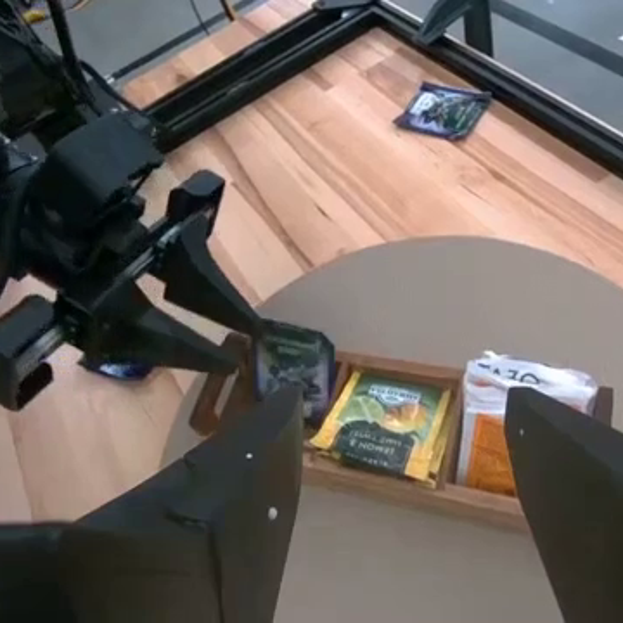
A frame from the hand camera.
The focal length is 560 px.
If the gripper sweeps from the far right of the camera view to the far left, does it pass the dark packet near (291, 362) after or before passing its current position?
after
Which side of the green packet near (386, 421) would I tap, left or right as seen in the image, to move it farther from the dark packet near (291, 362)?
left
